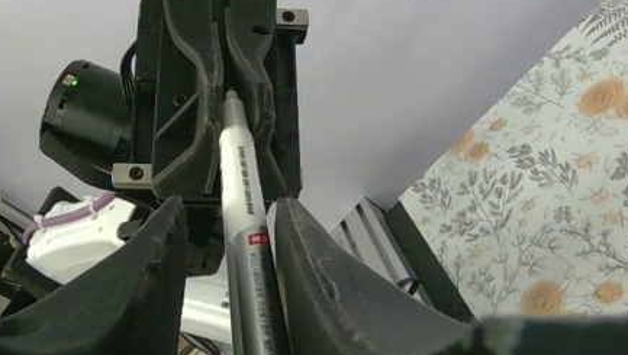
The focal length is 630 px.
> what is the distance from camera to pixel (29, 61) minus the distance to pixel (61, 93)
35.6 centimetres.
> what is the distance from camera to pixel (427, 84) minus the distance to pixel (550, 136)
12.8 centimetres.
> what is the distance from camera to pixel (121, 151) minus the distance to pixel (80, 302)
24.3 centimetres.
> Pixel (550, 136) from pixel (427, 84), distance?
17.8 centimetres.
